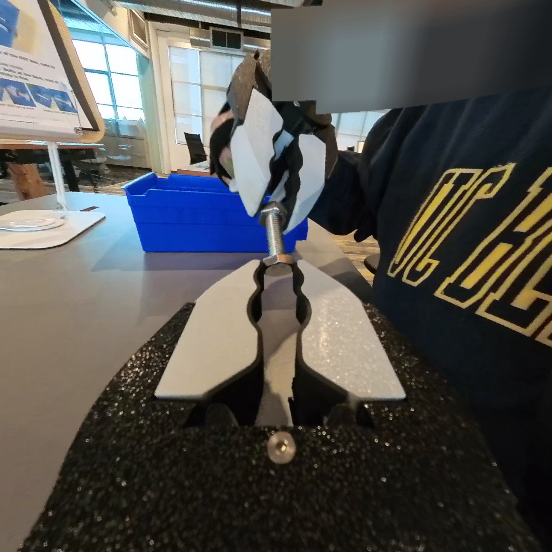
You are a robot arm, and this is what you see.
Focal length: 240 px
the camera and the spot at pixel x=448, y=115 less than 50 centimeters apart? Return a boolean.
true
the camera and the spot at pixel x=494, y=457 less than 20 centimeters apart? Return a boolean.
true
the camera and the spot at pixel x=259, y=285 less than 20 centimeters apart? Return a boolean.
true
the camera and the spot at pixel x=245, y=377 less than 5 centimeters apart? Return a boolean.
false
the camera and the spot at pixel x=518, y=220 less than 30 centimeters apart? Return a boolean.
true
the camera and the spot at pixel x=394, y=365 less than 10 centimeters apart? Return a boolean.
true
